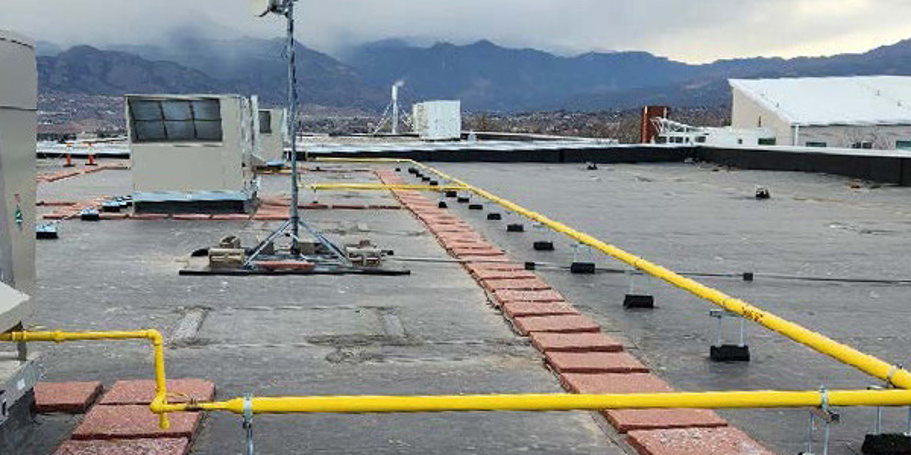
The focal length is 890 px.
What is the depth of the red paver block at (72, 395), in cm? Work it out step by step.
Endpoints: (34, 391), (101, 391)
Physical size ~ 36.7 cm
Size in pixels = 101 - 34 = 67 px
Depth = focal length * physical size / size in pixels = 890 * 36.7 / 67 = 487.5 cm
